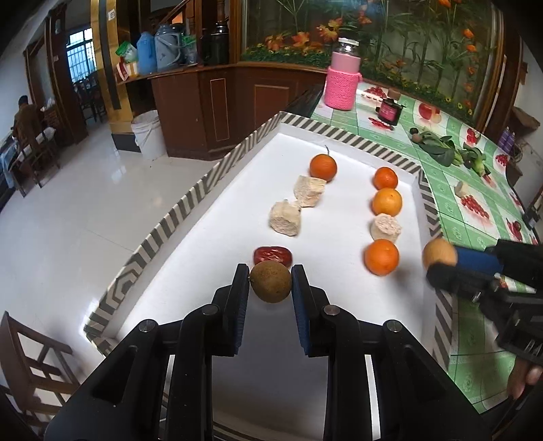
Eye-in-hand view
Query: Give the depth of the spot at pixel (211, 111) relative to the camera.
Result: The distance from the camera to the spot at pixel (211, 111) is 125.5 centimetres.
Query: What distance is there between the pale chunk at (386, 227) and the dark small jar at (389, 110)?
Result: Measured point to point, the pale chunk at (386, 227) and the dark small jar at (389, 110) are 40.5 centimetres apart.
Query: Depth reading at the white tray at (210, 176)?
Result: From where the picture was taken, the white tray at (210, 176) is about 16.7 centimetres away.
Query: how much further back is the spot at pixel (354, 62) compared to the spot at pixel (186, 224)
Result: The spot at pixel (354, 62) is farther from the camera than the spot at pixel (186, 224) by 18.3 centimetres.
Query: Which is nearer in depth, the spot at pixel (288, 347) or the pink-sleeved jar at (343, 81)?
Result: For the spot at pixel (288, 347) versus the pink-sleeved jar at (343, 81), closer to the camera is the spot at pixel (288, 347).
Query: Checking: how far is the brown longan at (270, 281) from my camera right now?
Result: From the viewpoint of this photo, the brown longan at (270, 281) is 10.7 centimetres away.
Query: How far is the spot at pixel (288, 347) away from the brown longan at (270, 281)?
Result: A straight line from the spot at pixel (288, 347) to the brown longan at (270, 281) would be 5.6 centimetres long.
